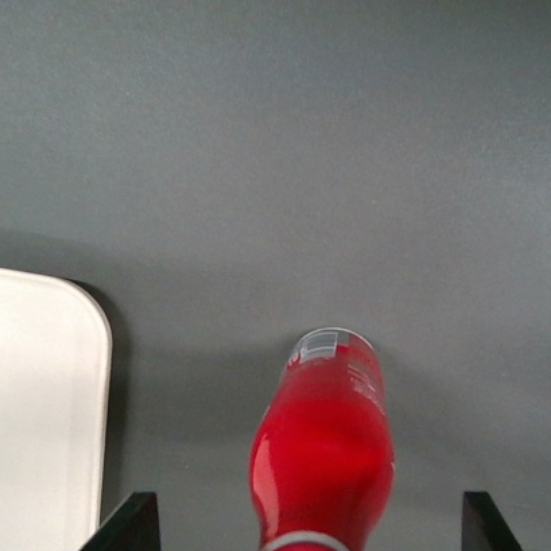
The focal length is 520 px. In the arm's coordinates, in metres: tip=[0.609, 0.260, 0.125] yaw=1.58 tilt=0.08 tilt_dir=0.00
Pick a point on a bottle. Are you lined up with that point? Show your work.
Bottle: at (321, 470)
Going straight down, the gripper lands at: (305, 502)
Offset right in the picture ≈ 0.005 m
Offset up in the picture ≈ 0.010 m
Picture right, in the arm's axes = (cos(yaw), sin(yaw)) = (cos(1.58), sin(1.58)) = (-0.009, 1.000)
Picture up, in the arm's axes = (-sin(yaw), cos(yaw)) = (-1.000, -0.009)
Move = offset right × picture right + offset up × picture up = 0.005 × (-0.009, 1.000) + 0.010 × (-1.000, -0.009) = (-0.010, 0.005) m
Target = tip + move = (0.609, 0.260) + (-0.010, 0.005) = (0.599, 0.265) m
Distance to move = √((-0.010)² + 0.005²) = 0.011 m
Lined up (within 0.02 m)? 0.011 < 0.02, so yes
